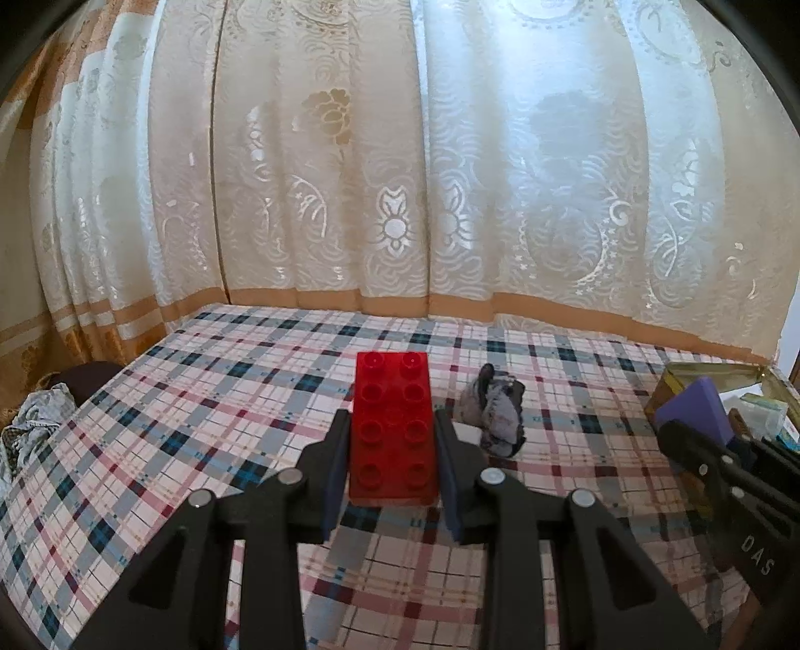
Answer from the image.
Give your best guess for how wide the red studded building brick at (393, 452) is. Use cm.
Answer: 2.9 centimetres, roughly.
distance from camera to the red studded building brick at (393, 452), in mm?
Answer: Looks like 100 millimetres.
